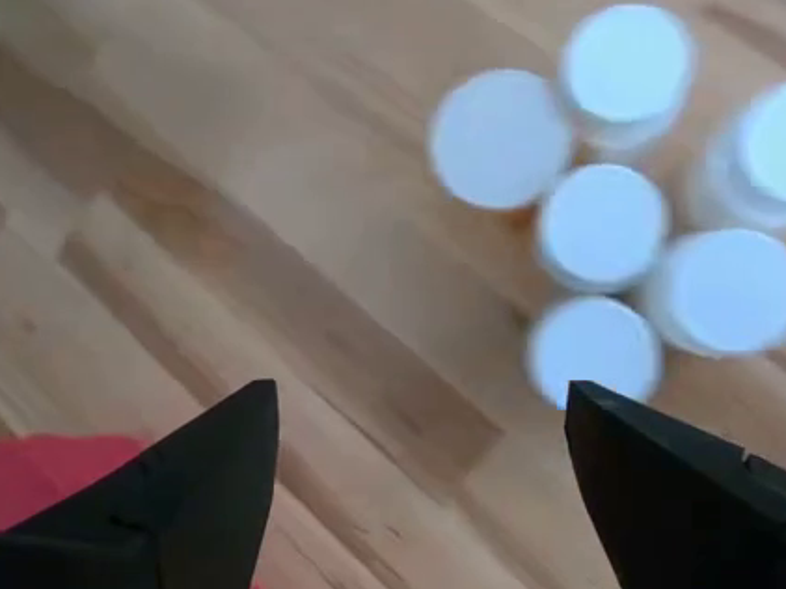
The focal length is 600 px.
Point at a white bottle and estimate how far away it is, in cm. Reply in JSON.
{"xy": [626, 71], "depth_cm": 17.9}
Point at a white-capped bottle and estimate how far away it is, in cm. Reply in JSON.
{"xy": [725, 291], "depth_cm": 17.1}
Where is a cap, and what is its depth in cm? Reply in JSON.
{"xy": [501, 138], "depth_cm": 19.3}
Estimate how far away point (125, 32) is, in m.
0.32
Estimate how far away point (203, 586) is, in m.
0.07
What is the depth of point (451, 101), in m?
0.20
